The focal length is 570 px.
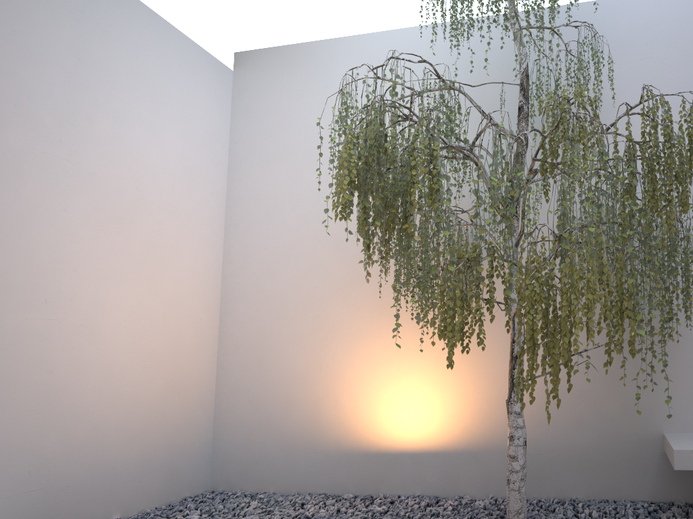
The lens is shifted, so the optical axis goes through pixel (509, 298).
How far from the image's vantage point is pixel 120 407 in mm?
3410

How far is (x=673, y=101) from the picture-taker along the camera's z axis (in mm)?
3795

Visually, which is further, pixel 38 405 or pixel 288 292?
pixel 288 292

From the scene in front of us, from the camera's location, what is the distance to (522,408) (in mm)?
2384

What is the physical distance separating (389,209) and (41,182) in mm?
1947

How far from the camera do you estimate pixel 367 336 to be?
13.2 ft

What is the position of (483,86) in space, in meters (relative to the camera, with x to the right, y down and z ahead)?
(-0.19, -1.52, 4.08)

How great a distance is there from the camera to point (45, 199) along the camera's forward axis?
9.84ft

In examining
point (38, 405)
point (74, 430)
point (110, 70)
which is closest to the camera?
point (38, 405)

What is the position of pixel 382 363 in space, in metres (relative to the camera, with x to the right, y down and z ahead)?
(-0.86, 0.46, 3.98)

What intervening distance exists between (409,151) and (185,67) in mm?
2622

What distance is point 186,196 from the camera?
3.98 meters

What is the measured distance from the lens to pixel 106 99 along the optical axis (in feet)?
11.1

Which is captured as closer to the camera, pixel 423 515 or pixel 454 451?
pixel 423 515

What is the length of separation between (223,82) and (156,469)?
2.87 meters

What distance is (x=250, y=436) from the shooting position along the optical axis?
4116 millimetres

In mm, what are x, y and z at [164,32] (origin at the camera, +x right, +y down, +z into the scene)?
(-2337, -1785, 3824)

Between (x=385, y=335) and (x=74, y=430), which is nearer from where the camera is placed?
(x=74, y=430)

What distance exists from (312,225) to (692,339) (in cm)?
282

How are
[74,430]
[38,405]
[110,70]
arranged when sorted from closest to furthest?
[38,405] < [74,430] < [110,70]

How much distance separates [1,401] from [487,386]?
2556 mm

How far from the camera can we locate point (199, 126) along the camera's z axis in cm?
413

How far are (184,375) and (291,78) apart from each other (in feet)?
7.69
